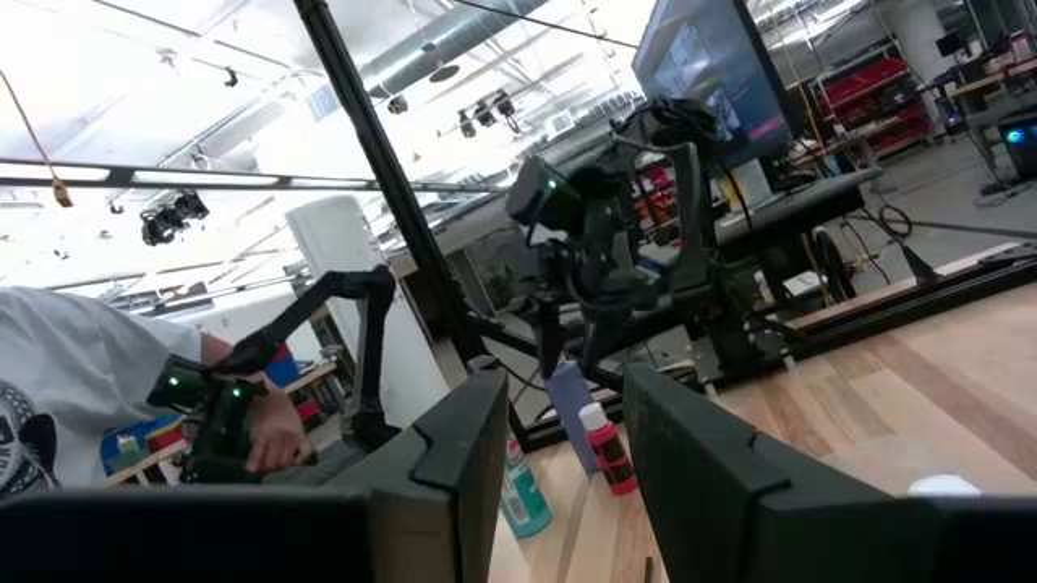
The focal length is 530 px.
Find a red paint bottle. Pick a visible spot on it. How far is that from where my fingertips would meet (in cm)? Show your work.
Where the fingertips would meet: pixel (569, 384), depth ≈ 10.9 cm
Red paint bottle: pixel (603, 436), depth ≈ 57.2 cm
Ahead = object depth − fingertip depth = 57.2 − 10.9 = 46.3 cm
Right of the fingertips ≈ 8.2 cm
Down from the fingertips ≈ 13.6 cm
Distance = √(ahead² + right² + down²) = √(46.3² + 8.2² + 13.6²) = 48.9 cm
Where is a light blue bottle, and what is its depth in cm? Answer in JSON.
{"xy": [524, 504], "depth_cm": 57.8}
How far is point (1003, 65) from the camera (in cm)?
411.6
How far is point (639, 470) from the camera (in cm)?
9.6
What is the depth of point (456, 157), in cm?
510.7
